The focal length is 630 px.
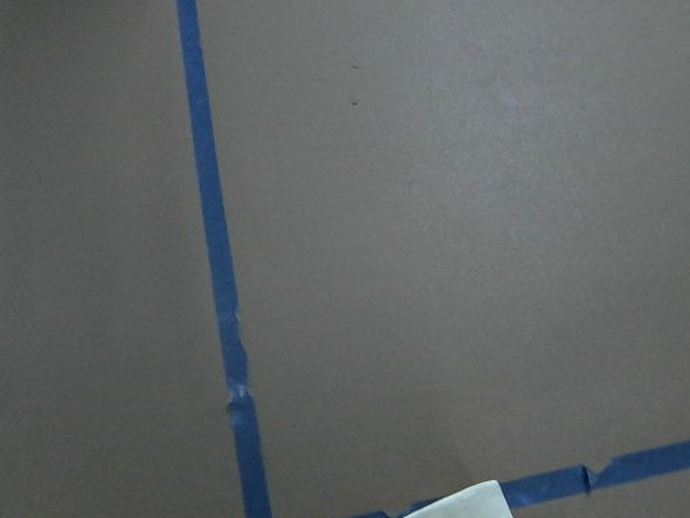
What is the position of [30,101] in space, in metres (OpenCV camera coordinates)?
(-0.155, -0.078, 0.320)

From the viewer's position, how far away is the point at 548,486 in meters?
0.24

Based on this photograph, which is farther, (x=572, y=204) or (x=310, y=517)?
(x=572, y=204)

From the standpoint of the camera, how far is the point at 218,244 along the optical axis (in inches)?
11.15

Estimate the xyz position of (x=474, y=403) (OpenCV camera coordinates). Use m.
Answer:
(0.052, 0.058, 0.249)

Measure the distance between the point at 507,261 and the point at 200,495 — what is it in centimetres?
15.7

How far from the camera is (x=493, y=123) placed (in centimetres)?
29.4

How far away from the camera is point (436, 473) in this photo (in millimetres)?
241

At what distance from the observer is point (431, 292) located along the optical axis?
0.27 meters

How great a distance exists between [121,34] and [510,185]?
21.2 cm

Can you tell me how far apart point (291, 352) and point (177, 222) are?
3.20 inches

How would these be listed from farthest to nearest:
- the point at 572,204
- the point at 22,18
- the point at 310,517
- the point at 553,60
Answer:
the point at 22,18 > the point at 553,60 > the point at 572,204 > the point at 310,517

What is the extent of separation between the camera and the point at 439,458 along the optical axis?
0.798 ft

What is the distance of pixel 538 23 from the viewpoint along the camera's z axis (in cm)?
31.1

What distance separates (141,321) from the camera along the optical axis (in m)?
0.27

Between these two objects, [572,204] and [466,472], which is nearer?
[466,472]

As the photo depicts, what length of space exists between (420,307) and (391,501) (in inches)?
3.05

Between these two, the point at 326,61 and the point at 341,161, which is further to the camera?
the point at 326,61

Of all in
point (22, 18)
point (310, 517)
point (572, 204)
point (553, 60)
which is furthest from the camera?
point (22, 18)

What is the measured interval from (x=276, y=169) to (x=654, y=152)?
17.4 cm

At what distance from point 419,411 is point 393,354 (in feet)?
0.08

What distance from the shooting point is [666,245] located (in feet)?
0.87

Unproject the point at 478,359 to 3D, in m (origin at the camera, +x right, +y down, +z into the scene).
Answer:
(0.055, 0.041, 0.255)
